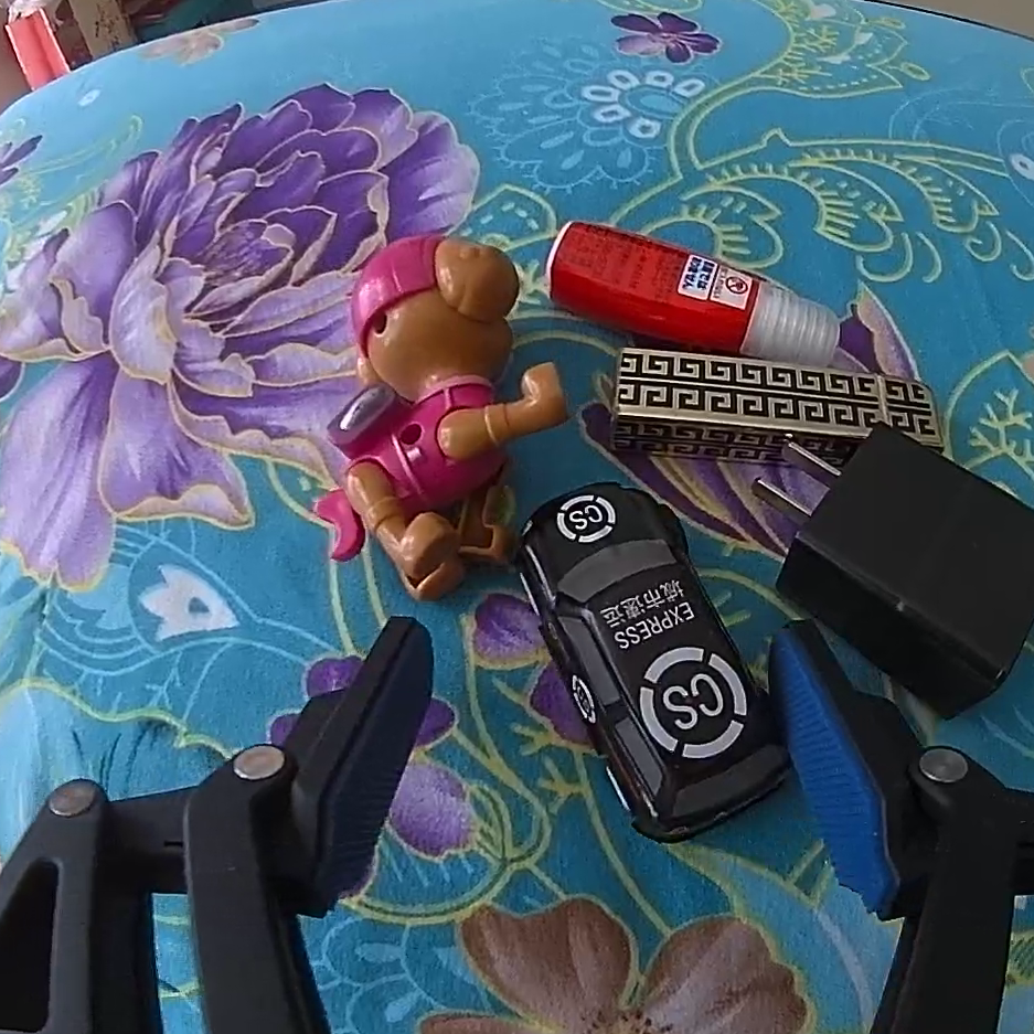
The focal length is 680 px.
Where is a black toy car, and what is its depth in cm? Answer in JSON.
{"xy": [649, 657], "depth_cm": 11.5}
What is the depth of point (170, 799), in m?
0.07
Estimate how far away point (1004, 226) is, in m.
0.20
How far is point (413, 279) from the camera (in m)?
0.14
